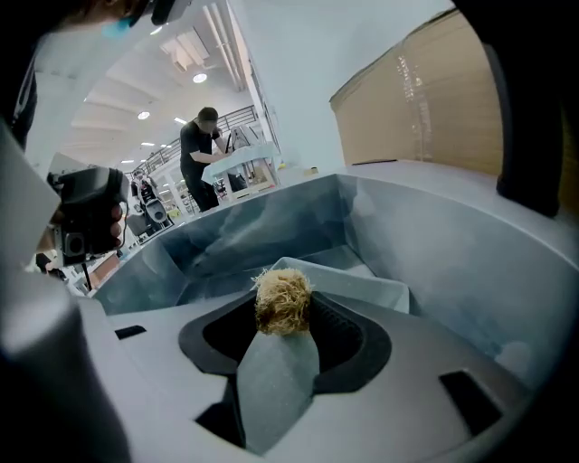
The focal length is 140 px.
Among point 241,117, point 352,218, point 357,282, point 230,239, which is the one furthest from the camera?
point 241,117

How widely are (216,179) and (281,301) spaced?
1.256m

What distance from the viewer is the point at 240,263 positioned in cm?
23.7

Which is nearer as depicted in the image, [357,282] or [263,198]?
[357,282]

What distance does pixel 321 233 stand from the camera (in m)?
0.231

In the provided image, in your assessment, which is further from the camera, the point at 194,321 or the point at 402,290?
the point at 402,290

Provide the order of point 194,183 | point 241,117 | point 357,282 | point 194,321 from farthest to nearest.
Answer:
1. point 241,117
2. point 194,183
3. point 357,282
4. point 194,321

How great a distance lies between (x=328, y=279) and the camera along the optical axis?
15.4 cm

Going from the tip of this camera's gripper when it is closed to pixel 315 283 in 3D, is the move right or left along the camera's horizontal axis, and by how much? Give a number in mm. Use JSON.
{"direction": "right", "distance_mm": 43}

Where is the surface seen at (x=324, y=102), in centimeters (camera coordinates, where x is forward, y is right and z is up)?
(38.4, 13.3, 44.7)

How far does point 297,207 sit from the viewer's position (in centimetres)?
20.7

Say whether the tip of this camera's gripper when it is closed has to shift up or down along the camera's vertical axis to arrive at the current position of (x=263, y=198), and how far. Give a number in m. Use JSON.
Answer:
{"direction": "up", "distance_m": 0.094}

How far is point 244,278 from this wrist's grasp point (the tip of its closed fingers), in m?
0.144

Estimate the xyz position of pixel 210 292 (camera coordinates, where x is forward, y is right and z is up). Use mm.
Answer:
(210, -138, -119)

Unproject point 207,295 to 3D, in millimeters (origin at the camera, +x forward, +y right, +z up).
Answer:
(205, -141, -122)

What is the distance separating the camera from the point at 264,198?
0.645 feet

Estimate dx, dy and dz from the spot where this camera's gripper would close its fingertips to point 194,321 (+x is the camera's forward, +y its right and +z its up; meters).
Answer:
(-0.060, -0.035, 0.010)

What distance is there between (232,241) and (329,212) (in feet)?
0.556

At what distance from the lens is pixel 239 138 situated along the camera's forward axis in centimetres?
128.6

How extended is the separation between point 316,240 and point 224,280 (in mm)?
184

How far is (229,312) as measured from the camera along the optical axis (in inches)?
2.40

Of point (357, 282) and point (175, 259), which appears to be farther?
point (175, 259)

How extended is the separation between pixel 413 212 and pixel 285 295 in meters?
0.112

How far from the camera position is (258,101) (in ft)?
12.404

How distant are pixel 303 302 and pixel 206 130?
61.25 inches

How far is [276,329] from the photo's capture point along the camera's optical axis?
0.083 metres

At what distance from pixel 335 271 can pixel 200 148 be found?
1.556 m
